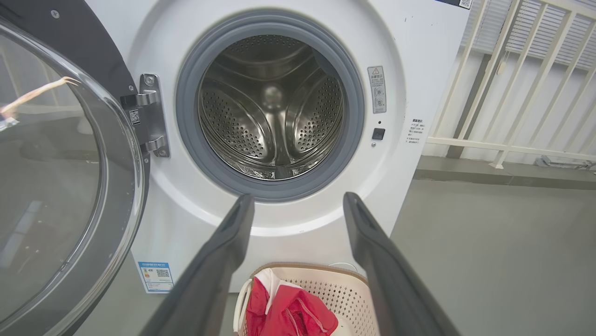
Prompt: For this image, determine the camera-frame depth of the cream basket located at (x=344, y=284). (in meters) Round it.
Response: 0.52 meters.

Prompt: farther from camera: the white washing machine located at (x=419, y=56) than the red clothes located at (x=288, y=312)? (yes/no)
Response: No.

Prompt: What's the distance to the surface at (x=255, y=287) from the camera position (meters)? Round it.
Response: 0.46 meters.

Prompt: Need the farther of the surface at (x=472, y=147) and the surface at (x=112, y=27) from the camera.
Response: The surface at (x=472, y=147).

